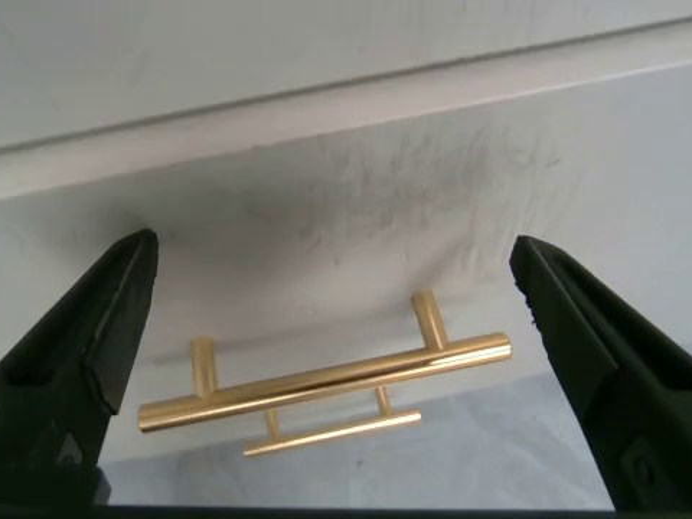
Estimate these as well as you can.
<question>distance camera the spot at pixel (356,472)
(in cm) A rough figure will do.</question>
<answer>61 cm</answer>
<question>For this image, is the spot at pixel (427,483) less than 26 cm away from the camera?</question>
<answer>No</answer>
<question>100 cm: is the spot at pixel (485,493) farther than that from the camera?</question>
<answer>No</answer>
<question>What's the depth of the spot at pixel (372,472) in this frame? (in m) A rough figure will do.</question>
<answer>0.62 m</answer>
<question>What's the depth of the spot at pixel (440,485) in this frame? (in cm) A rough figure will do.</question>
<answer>61 cm</answer>
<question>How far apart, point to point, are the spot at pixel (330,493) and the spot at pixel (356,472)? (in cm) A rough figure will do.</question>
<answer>4 cm</answer>
